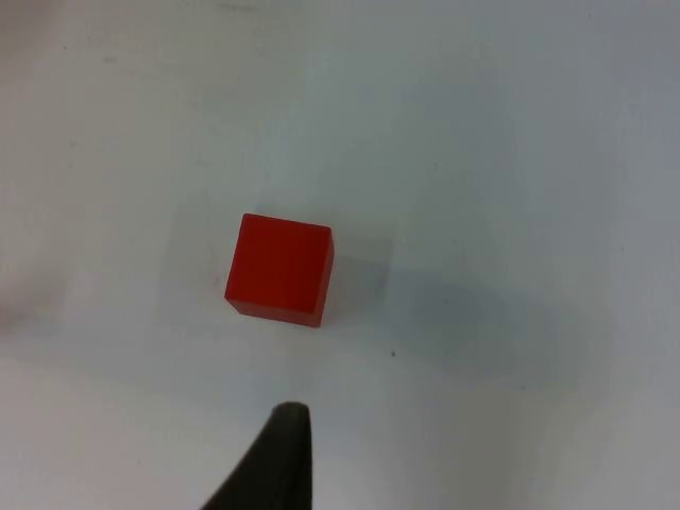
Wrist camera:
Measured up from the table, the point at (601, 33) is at 0.0 centimetres.
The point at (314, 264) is 5.1 centimetres above the table.
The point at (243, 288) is 5.0 centimetres above the table.
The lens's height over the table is 37.1 centimetres.
